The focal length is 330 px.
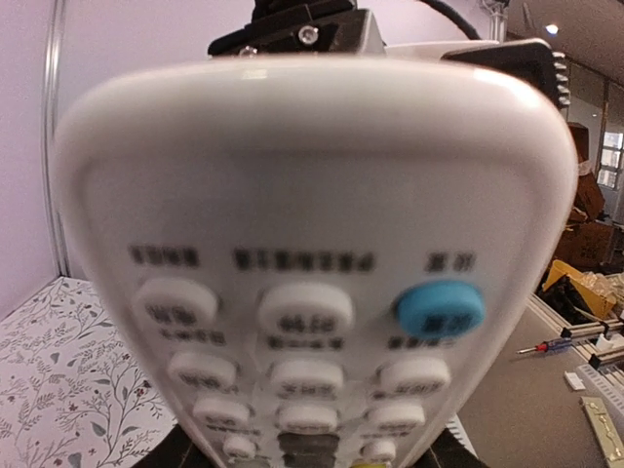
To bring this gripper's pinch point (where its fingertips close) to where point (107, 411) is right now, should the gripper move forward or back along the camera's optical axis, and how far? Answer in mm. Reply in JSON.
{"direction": "forward", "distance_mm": 258}

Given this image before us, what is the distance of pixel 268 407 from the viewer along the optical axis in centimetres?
4.4

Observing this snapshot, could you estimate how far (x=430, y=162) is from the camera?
0.027 m

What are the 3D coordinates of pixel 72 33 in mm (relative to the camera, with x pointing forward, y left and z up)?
(556, 561, 465)

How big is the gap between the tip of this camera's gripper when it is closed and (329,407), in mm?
57

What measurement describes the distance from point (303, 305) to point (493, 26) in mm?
833

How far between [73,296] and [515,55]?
81.7cm

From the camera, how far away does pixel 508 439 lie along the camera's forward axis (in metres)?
0.350

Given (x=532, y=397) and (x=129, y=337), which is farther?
(x=532, y=397)

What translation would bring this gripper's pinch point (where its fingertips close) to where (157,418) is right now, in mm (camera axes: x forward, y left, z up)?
(271, 203, -201)

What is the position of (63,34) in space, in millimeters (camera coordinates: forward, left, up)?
(554, 591, 469)

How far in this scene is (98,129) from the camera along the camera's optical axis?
0.026 metres

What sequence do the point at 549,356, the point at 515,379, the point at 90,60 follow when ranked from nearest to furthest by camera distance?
1. the point at 515,379
2. the point at 549,356
3. the point at 90,60

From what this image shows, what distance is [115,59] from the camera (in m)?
0.588

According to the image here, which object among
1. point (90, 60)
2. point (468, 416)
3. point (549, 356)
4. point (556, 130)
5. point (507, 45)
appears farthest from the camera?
point (90, 60)

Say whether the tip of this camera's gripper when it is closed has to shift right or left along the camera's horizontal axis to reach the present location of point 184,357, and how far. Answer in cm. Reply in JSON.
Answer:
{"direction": "left", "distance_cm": 1.7}

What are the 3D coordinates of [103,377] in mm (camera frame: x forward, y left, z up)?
(412, 317, -229)

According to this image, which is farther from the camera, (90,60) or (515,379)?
(90,60)

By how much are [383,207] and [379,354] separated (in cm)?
2.0

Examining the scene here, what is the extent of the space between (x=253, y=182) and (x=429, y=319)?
0.074 ft

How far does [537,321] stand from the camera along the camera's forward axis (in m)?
0.662

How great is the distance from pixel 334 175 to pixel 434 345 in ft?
0.082

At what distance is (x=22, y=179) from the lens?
55.2cm

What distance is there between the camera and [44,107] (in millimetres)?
582

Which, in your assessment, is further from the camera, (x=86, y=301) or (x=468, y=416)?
(x=86, y=301)

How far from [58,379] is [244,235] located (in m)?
0.566

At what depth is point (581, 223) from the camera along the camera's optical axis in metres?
3.053
